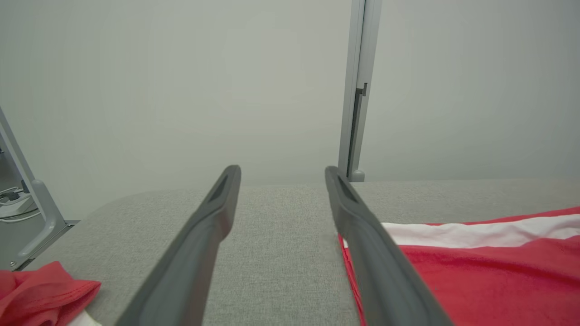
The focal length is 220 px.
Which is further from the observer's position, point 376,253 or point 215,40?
point 215,40

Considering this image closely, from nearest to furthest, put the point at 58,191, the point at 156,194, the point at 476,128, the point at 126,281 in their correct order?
the point at 126,281, the point at 156,194, the point at 476,128, the point at 58,191

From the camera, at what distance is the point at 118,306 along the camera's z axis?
0.20m

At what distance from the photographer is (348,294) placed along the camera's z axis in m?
0.20

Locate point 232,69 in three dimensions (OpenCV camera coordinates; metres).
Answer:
(-0.144, -0.221, 0.558)

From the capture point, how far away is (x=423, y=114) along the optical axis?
0.61 metres

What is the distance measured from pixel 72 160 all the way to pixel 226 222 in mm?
853

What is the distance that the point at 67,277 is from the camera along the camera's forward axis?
20.7 cm

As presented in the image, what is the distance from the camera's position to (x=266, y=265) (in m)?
0.23

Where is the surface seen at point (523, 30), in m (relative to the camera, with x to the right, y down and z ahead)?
(0.587, -0.319, 0.517)

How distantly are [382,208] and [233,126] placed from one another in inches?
17.61

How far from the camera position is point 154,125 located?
0.61 meters

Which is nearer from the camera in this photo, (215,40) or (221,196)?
(221,196)

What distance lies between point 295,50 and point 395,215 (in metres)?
0.44

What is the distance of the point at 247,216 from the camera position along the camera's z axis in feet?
1.03

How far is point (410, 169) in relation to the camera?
68.7cm

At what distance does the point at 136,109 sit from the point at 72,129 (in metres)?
0.21

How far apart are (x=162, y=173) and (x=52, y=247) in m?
0.40

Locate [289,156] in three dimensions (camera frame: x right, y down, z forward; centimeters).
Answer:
(0.2, 0.0, 66.3)

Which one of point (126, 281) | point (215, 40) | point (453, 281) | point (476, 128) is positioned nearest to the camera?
point (453, 281)

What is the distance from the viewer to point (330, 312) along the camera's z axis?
7.41 inches

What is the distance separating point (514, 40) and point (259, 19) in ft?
2.11
